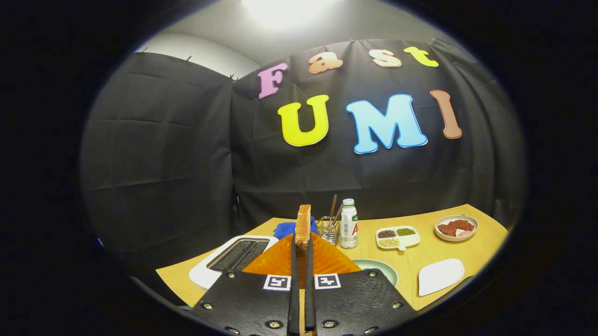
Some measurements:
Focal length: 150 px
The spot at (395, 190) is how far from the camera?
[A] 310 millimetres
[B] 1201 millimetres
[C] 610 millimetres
[C]
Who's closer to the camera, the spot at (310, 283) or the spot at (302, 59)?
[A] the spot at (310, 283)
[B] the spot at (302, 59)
[A]
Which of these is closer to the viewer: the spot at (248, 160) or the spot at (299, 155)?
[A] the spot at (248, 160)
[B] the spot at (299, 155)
[B]
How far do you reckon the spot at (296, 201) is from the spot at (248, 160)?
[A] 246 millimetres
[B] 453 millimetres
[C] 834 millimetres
[B]
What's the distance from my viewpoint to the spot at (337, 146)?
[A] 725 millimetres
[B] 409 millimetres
[A]
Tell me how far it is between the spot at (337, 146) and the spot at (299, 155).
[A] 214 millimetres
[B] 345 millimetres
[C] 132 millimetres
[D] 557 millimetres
[A]
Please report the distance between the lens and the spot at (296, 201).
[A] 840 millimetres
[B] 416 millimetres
[A]
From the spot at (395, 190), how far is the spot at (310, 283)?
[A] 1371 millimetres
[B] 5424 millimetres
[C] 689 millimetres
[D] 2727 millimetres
[C]
